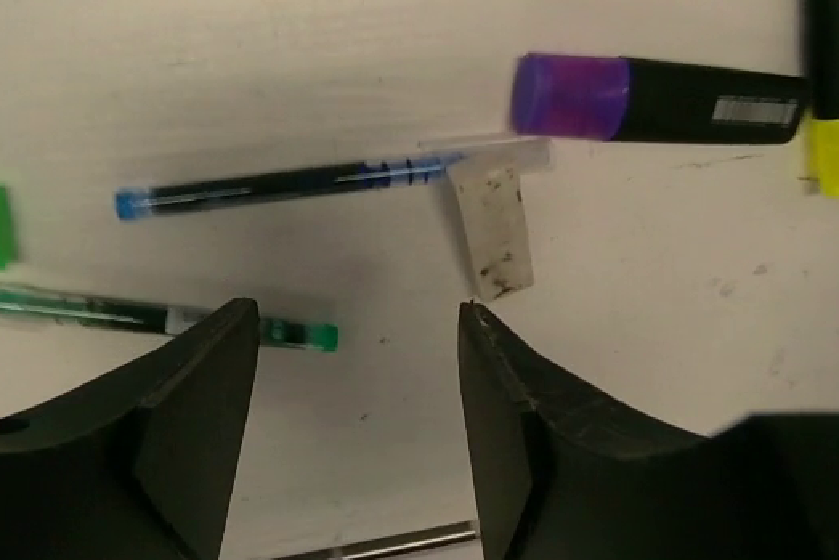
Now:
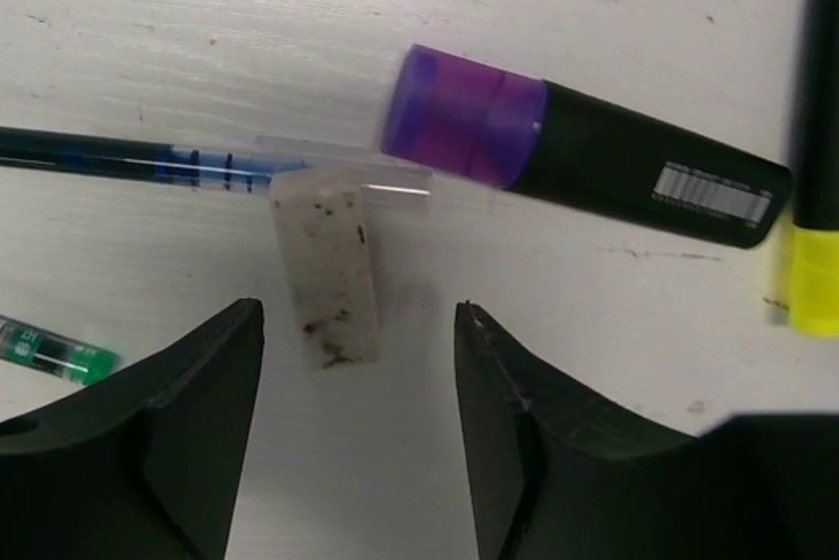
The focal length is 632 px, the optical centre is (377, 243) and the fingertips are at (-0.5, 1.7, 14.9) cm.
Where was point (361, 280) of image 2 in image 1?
[520, 227]
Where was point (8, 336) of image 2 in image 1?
[265, 326]
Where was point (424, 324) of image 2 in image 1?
[558, 251]
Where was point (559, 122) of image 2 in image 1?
[640, 85]
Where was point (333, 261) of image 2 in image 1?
[500, 219]
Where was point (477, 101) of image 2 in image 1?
[582, 84]
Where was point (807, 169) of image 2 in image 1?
[818, 76]
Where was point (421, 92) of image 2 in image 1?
[544, 87]
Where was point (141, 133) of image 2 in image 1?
[337, 158]
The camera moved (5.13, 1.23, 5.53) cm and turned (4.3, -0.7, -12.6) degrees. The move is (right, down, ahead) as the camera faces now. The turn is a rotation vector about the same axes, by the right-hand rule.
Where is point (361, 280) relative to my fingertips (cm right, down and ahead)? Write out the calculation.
Same point in image 1: (520, 227)
Lens distortion: small
With the camera's turn undone = (520, 227) rotated by (-4.3, 0.7, 12.6) degrees = (523, 307)
Shift in x = 523 - 361 = 162 px
Pixels from centre = 523 - 377 = 146 px
Depth = (focal length * move right - pixels from centre * move ahead) / shift = (632 * 5.13 - 146 * 5.53) / 162 = (3242.16 - 807.38) / 162 = 2434.78 / 162 = 15.0 cm
Right of the camera = (x - centre x) * depth / focal length = (361 - 377) * 15.0 / 632 = -0.4 cm
Down from the camera = (y - centre y) * depth / focal length = (280 - 243) * 15.0 / 632 = 0.9 cm
From the fingertips = (right, down, depth) - fingertips = (-0.4, 0.9, 15.0) - (-0.5, 1.7, 14.9) = (0.1, -0.8, 0.1) cm
Is that point where the fingertips would close? maybe
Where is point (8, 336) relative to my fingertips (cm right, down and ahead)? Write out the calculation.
Same point in image 1: (265, 326)
Lens distortion: small
With the camera's turn undone = (265, 326) rotated by (-4.3, 0.7, 12.6) degrees = (251, 348)
Shift in x = 251 - 8 = 243 px
Pixels from centre = 251 - 377 = -126 px
Depth = (focal length * move right - pixels from centre * move ahead) / shift = (632 * 5.13 - (-126) * 5.53) / 243 = (3242.16 - (-696.78)) / 243 = 3938.94 / 243 = 16.2 cm
Right of the camera = (x - centre x) * depth / focal length = (8 - 377) * 16.2 / 632 = -9.5 cm
Down from the camera = (y - centre y) * depth / focal length = (336 - 243) * 16.2 / 632 = 2.4 cm
From the fingertips = (right, down, depth) - fingertips = (-9.5, 2.4, 16.2) - (-0.5, 1.7, 14.9) = (-9.0, 0.7, 1.3) cm
Is that point where the fingertips would close? no
